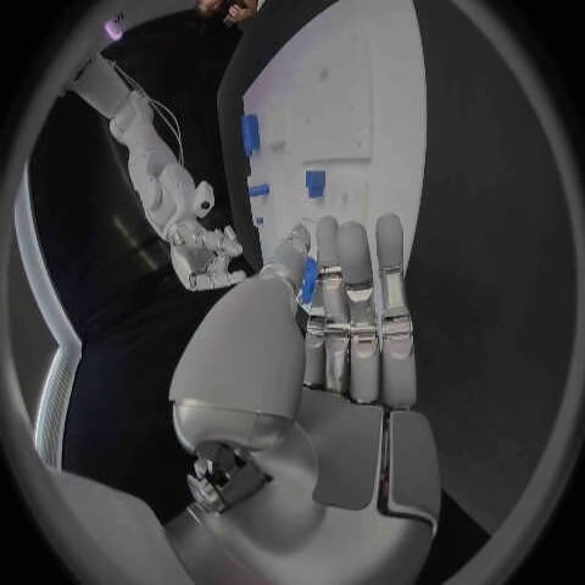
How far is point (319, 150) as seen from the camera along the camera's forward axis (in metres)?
0.164

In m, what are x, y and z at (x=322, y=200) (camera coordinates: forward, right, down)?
(0.191, 0.033, -0.091)

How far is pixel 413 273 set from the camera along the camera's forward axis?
13.0 centimetres

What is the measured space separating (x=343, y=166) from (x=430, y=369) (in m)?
0.201

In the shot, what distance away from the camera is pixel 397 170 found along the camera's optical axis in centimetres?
11.0

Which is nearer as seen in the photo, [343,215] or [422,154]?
[422,154]

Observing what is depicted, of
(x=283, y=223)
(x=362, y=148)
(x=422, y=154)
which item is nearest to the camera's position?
(x=422, y=154)

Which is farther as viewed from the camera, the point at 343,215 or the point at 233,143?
the point at 233,143

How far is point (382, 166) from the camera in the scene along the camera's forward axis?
121 mm

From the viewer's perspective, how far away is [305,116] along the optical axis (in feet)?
0.526

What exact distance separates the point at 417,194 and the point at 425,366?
141mm

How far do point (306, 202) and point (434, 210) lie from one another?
16.3 cm

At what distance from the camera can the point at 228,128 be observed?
16.00 inches

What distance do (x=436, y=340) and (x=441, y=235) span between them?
8.1 centimetres

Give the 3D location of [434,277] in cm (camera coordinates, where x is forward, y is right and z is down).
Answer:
(11.4, 12.1, -1.1)

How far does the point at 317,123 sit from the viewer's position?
150mm

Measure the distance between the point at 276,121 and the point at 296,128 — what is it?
0.140 feet

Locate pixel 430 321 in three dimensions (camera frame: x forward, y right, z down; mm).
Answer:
(127, 130, 22)

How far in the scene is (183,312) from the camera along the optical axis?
104.2cm

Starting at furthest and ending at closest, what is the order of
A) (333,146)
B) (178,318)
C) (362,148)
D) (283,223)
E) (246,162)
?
(178,318) → (246,162) → (283,223) → (333,146) → (362,148)

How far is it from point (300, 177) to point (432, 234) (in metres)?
0.179

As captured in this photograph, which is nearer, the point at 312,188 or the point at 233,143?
the point at 312,188

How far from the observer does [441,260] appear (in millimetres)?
104
